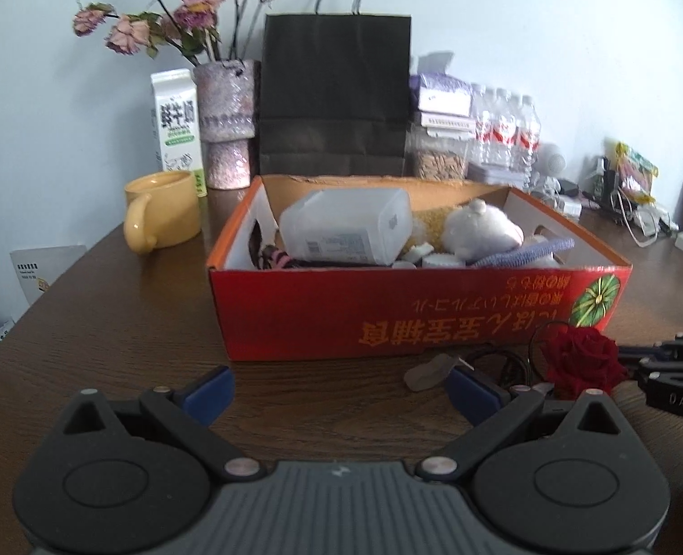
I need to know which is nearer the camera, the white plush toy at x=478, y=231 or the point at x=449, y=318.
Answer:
The point at x=449, y=318
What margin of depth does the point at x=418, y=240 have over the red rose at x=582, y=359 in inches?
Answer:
5.3 inches
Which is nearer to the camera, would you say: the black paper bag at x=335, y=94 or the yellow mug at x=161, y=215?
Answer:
The yellow mug
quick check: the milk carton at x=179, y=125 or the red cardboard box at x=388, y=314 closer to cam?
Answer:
The red cardboard box
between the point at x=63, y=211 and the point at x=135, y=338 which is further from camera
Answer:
The point at x=63, y=211
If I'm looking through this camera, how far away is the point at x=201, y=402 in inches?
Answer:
4.0 inches
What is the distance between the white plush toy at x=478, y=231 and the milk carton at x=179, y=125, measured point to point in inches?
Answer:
19.1 inches
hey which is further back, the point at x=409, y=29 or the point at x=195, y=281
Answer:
The point at x=409, y=29
